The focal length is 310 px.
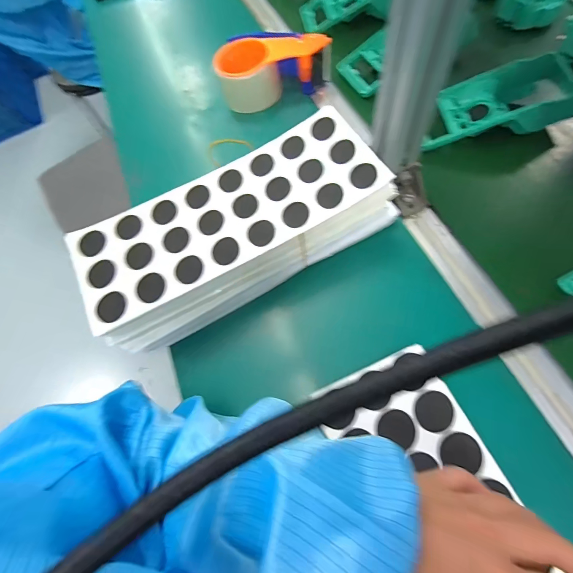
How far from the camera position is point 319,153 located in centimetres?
31.9

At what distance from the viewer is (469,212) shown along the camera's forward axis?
434 millimetres

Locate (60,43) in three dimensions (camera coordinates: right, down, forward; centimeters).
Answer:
(-70.7, -75.9, 97.0)

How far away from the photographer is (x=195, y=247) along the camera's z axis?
298 millimetres

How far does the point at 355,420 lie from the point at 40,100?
240.2 centimetres

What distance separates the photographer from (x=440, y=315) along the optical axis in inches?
12.75

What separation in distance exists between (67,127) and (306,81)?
1824 mm

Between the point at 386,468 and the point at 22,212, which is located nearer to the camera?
the point at 386,468

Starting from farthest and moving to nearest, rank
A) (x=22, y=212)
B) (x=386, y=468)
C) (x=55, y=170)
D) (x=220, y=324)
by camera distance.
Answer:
1. (x=22, y=212)
2. (x=55, y=170)
3. (x=220, y=324)
4. (x=386, y=468)

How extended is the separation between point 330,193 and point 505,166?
0.291 m

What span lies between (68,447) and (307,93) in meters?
0.515

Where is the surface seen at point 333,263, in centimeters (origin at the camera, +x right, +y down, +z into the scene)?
(5.3, -2.6, 35.2)

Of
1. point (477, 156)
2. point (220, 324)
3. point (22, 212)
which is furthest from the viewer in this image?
point (22, 212)

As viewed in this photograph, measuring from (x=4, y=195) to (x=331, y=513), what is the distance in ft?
7.072

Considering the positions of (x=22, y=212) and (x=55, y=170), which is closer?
(x=55, y=170)

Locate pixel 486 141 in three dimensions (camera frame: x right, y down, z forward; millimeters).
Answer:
(269, -196, 419)

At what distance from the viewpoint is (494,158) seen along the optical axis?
0.420 m

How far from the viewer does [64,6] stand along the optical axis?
0.891 meters

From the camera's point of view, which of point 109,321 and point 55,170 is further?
point 55,170

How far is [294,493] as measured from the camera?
13.9cm

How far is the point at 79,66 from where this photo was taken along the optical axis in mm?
1045

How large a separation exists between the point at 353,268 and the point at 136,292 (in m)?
0.224

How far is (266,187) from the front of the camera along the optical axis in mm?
316
